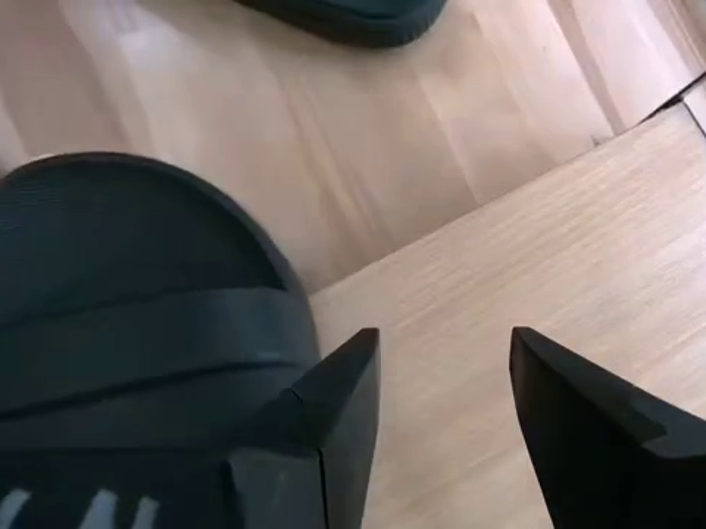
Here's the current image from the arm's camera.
Give me the depth of the spot at (412, 441). Give it in inches. No need to be exact. -> 7 inches.
In the actual world, the light plank near (618, 250) is how far from the spot at (508, 43) in inches? No need to be exact. -> 5 inches.
what's the real distance the spot at (402, 204) to the spot at (412, 441)
Give it in inches. No need to be exact. -> 4 inches.
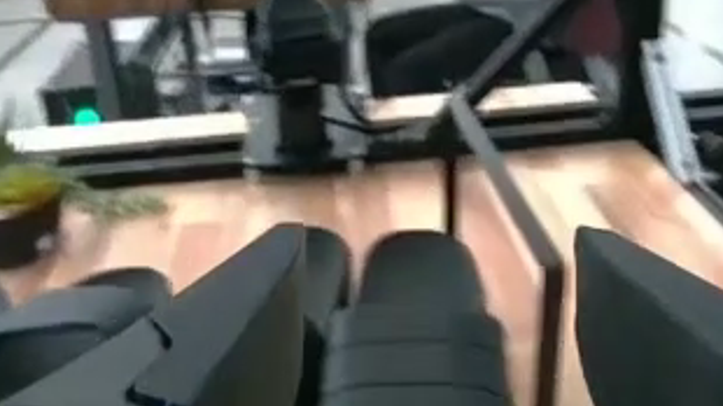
Give me the depth of the slides near (413, 372). Give it in inches. No need to be exact. -> 15 inches.
In the actual world, the spot at (264, 360) is how far from the slides near (413, 372) in inches? No need to be exact. -> 12 inches.
what's the real distance the spot at (159, 374) to the spot at (124, 1)
Give it in inches. No need to be exact. -> 73 inches.
